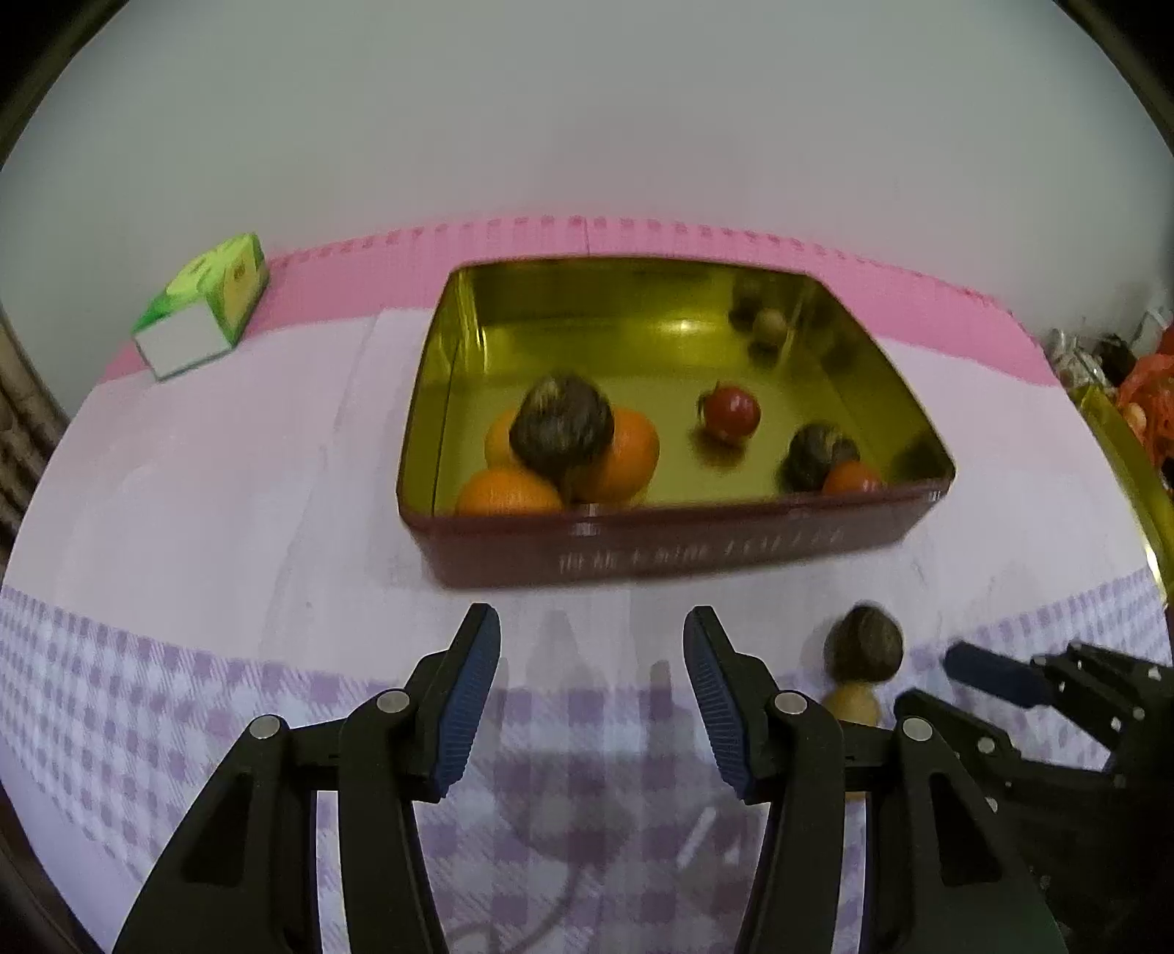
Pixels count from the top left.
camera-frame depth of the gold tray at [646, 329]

277 millimetres

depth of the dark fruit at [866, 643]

141 millimetres

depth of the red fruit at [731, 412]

206 millimetres

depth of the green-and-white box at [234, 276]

263 millimetres

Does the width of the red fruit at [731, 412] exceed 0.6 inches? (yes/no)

yes

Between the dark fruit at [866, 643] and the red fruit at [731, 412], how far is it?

122 millimetres

